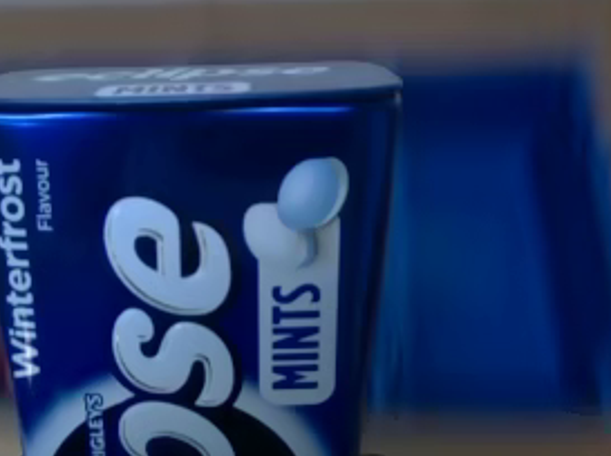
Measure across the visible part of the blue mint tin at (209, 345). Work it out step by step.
Real span ≈ 3.3 cm
Endpoints: (5, 348), (368, 344)
Span in pixels = sqrt((368 - 5)^2 + (348 - 344)^2) = 363 px
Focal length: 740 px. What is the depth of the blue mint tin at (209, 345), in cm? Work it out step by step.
Depth = focal length * real span / span in pixels = 740 * 3.3 / 363 = 6.7 cm
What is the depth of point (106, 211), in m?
0.062
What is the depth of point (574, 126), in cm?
35.1
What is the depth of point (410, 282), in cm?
38.4
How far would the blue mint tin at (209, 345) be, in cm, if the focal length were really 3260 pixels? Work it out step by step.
Depth = focal length * real span / span in pixels = 3260 * 3.3 / 363 = 29.6 cm
